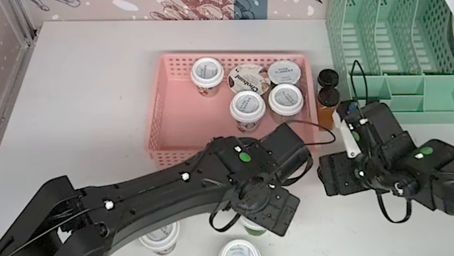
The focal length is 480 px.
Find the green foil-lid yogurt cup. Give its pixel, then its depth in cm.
(281, 72), 106.3 cm
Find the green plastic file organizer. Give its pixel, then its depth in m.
(407, 13), 1.121 m
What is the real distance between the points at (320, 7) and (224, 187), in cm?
78.9
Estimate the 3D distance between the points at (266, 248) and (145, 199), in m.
0.448
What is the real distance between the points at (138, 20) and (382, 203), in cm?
78.3
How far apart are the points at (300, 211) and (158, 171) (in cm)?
46.4
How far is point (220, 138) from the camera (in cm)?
64.0
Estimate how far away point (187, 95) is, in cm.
108.8
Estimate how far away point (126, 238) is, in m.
0.483
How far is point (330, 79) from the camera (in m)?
1.022
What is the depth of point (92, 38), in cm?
123.3
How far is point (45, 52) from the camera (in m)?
1.220
